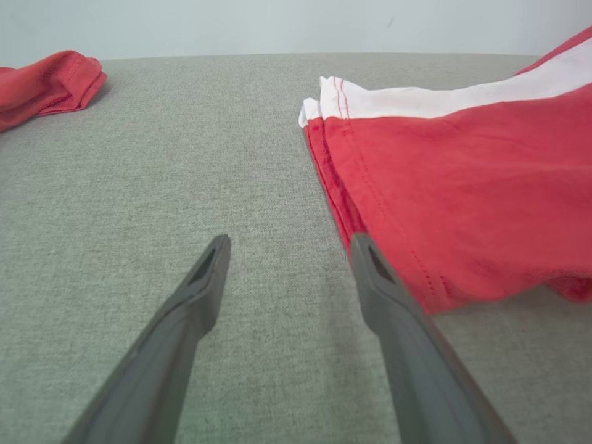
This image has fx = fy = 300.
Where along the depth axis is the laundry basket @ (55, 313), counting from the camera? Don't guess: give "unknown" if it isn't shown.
unknown
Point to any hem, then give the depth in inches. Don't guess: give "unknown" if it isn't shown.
(378, 203), 6.2 inches
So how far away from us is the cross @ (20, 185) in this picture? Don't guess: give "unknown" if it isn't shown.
unknown
